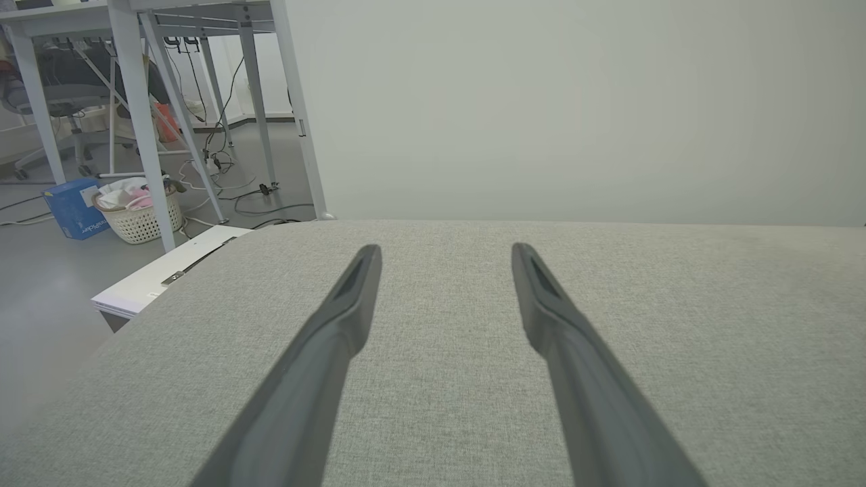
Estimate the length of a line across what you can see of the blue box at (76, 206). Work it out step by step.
Actual size ≈ 24.2 cm
Edges: (68, 182), (87, 237)
Apparent size = sqrt((87 - 68)^2 + (237 - 182)^2) = 58 px
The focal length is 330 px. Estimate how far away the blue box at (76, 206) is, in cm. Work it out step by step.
Depth = focal length * actual size / apparent size = 330 * 24.2 / 58 = 137.7 cm
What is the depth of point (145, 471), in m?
0.19
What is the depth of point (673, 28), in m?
0.50
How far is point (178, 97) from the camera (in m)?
1.13
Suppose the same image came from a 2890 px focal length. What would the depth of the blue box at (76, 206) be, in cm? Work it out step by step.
Depth = focal length * actual size / apparent size = 2890 * 24.2 / 58 = 1205.8 cm
